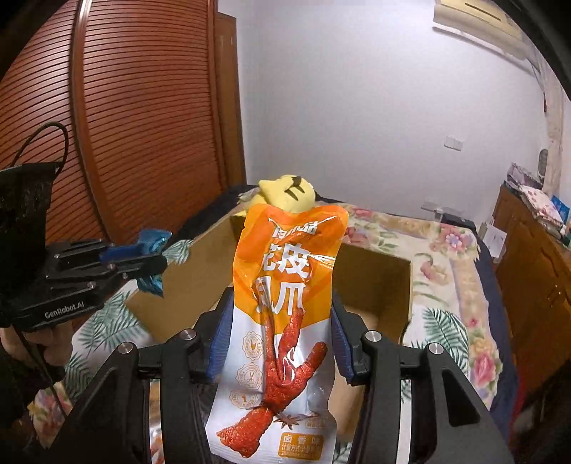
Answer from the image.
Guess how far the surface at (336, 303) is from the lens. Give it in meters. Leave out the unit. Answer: 0.104
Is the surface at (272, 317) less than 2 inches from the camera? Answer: no
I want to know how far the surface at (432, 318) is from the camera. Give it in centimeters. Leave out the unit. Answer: 30.9
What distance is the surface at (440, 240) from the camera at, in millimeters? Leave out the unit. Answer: 921
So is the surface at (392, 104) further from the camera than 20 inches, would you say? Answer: yes
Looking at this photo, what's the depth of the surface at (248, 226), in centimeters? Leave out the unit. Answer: 14.0
